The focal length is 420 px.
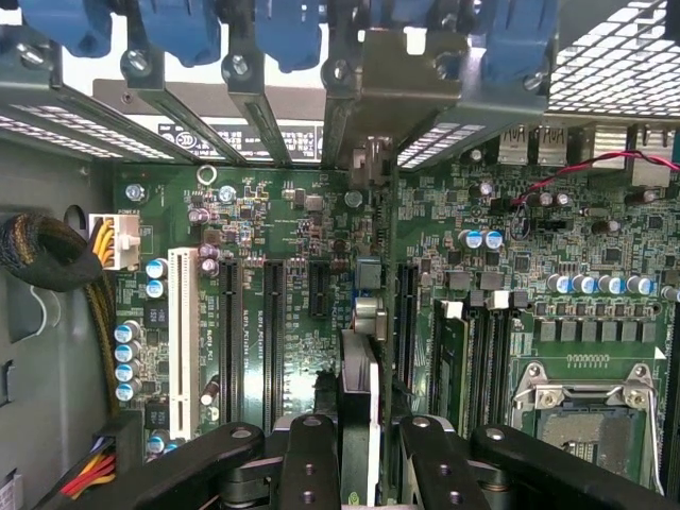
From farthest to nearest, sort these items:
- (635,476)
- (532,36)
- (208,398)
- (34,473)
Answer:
(635,476) → (208,398) → (34,473) → (532,36)

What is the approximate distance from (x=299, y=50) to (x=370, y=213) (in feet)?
0.402

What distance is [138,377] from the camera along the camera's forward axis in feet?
0.640

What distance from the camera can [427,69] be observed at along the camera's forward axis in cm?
8.5

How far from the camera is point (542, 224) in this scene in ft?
0.650

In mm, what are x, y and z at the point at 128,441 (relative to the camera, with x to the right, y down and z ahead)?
(-94, 81, 184)

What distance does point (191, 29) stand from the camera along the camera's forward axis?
7.2 cm

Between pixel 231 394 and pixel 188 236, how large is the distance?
7.7cm

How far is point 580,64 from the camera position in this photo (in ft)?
0.368

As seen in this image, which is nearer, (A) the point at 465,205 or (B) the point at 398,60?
(B) the point at 398,60

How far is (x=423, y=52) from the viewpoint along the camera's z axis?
8.4 cm

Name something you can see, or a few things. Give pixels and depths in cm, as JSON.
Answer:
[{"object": "green motherboard", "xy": [510, 266], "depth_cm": 20.3}, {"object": "gpu", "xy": [358, 398], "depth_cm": 12.0}, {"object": "metal bracket", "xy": [372, 85], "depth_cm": 8.7}]

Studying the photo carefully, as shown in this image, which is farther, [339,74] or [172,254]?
[172,254]

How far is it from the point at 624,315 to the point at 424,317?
4.00 inches

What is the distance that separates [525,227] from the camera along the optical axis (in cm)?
20.1

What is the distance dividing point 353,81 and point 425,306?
0.135 meters

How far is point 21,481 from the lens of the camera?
14.6cm

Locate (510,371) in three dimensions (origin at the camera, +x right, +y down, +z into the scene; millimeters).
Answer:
(85, 55, 207)
